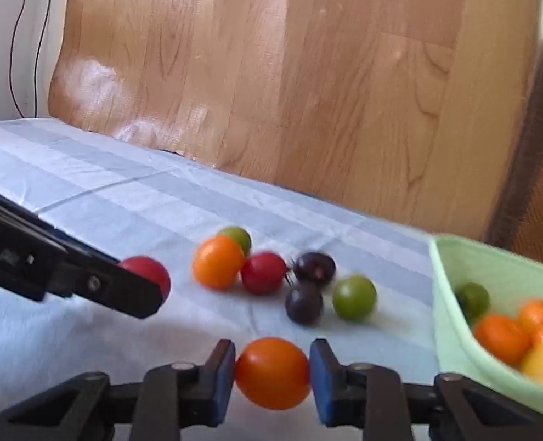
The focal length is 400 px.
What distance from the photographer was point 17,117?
0.74 metres

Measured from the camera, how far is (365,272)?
32.2 cm

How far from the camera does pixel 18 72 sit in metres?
0.70

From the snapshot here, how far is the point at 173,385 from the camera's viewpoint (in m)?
0.09

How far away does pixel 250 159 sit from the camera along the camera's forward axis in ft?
1.78

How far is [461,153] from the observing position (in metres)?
0.43

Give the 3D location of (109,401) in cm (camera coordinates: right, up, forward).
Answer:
(-3.6, -4.0, 8.0)

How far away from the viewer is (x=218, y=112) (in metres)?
0.55

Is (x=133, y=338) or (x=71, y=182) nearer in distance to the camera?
(x=133, y=338)

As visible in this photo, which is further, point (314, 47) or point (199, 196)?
point (314, 47)

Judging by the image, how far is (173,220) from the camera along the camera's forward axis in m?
0.34

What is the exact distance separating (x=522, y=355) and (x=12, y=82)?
3.055ft

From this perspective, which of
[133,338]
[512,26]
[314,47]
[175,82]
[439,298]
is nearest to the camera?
[133,338]

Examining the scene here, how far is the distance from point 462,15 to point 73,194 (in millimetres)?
446

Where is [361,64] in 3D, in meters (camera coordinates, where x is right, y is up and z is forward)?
(0.105, 0.185, 0.455)

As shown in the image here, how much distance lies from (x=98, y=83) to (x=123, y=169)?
0.28 metres
